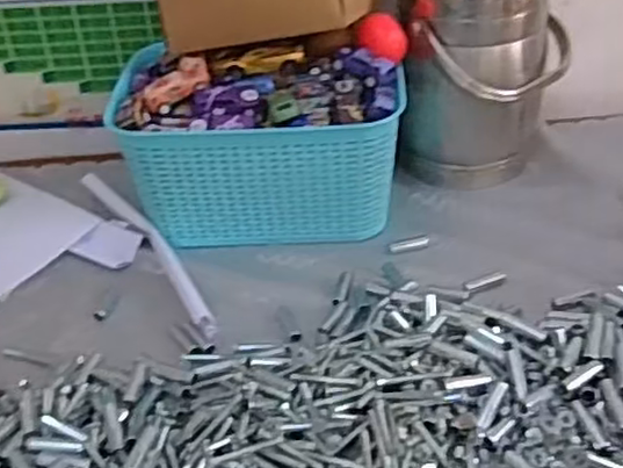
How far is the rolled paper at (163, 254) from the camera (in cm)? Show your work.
Edge pixels: (90, 173), (216, 332)
Real size ≈ 20.1 cm
Size in the image = √((216 - 90)² + (332 - 173)²) = 203 px
Focal length ≈ 770 px
Depth = focal length × real size / size in the image = 770 × 20.1 / 203 = 76.2 cm
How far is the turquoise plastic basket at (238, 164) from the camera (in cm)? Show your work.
Edge pixels: (104, 109), (405, 109)
Real size ≈ 30.4 cm
Size in the image = 405 - 104 = 301 px
Depth = focal length × real size / size in the image = 770 × 30.4 / 301 = 77.8 cm
